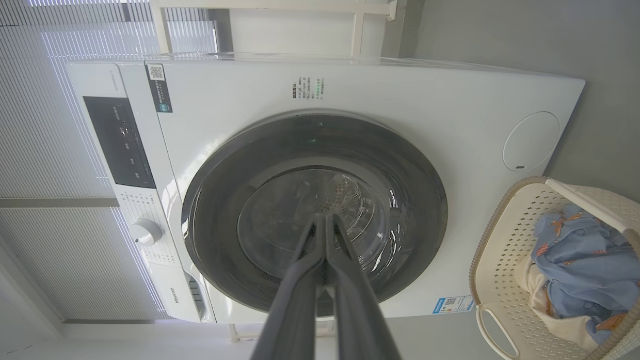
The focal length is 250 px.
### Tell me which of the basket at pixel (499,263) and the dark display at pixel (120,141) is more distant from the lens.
The basket.

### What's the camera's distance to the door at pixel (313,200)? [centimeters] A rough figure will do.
49 centimeters.

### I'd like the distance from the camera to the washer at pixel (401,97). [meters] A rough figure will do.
0.38 meters.

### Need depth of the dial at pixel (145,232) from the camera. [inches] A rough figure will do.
18 inches.

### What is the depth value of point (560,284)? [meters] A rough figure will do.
0.35 meters.

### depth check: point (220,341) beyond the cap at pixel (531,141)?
Yes.

